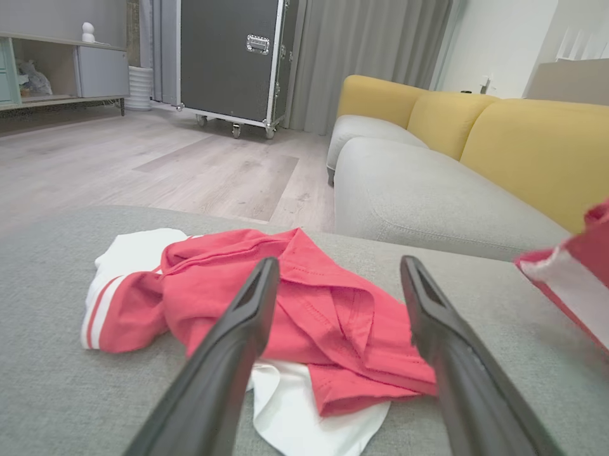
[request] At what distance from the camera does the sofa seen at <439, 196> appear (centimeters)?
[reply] 71.0 centimeters.
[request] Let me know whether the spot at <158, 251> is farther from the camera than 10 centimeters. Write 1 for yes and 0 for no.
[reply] 1
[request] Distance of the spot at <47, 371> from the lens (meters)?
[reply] 0.184 meters.
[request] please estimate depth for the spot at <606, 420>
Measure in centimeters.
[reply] 18.2 centimeters.
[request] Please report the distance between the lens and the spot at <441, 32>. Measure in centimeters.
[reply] 301.9 centimeters.
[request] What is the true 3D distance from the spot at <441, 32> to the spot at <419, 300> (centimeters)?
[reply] 378.2 centimeters.
